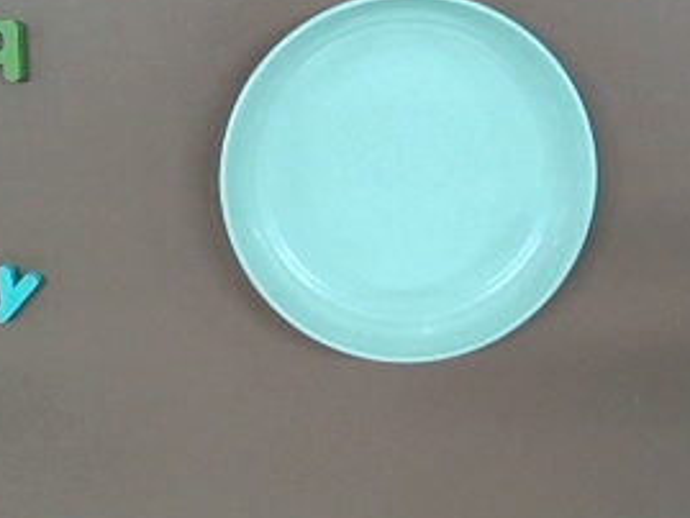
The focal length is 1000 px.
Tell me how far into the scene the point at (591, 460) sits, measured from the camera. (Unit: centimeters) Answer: That's 58.9 cm.
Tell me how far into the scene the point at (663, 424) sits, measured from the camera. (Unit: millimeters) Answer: The camera is 583 mm from the point at (663, 424).
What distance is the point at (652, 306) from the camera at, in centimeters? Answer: Roughly 56.4 cm from the viewpoint.
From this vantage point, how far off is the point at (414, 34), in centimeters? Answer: Estimated at 51.8 cm.
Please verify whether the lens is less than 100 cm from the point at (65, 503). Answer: yes
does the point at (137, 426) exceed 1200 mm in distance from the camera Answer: no
